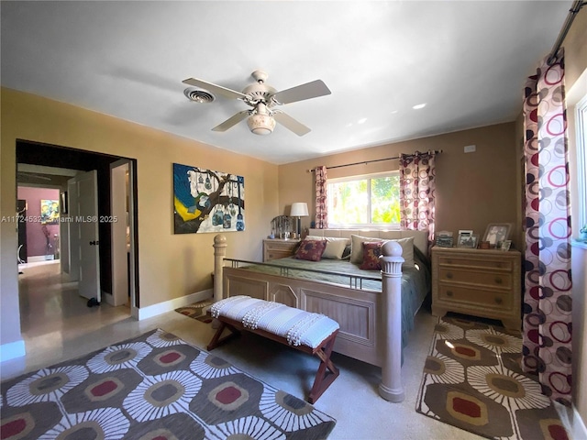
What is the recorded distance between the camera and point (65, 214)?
4832mm

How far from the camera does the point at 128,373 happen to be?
6.25ft

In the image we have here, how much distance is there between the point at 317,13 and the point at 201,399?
261 cm

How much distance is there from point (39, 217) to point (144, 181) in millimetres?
6829

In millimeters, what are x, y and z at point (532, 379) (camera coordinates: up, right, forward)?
(-1217, 1816, 1788)

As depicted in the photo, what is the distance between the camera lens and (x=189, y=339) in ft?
8.11

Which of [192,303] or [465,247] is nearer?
[465,247]

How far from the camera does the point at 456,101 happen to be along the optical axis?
8.23ft

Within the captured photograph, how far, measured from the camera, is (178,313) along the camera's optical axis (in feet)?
10.6

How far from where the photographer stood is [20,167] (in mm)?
3717

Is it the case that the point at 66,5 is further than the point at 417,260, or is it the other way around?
the point at 417,260

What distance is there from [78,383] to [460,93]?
421 centimetres

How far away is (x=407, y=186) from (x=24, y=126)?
4510 millimetres

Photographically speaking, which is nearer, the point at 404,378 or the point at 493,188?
the point at 404,378

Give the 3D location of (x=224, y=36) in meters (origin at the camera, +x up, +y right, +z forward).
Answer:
(1.23, -0.46, 1.58)

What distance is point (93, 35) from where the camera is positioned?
5.10 feet

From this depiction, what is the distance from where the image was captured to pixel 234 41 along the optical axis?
162 cm

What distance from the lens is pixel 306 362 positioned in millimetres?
2064

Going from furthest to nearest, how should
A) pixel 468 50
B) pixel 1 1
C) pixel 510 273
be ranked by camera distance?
pixel 510 273 > pixel 468 50 > pixel 1 1

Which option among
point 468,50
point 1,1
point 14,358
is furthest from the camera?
point 14,358

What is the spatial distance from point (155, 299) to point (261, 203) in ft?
8.32

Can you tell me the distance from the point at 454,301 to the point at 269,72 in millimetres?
3282

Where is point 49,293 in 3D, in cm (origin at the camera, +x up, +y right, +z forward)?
(-128, -424, 409)
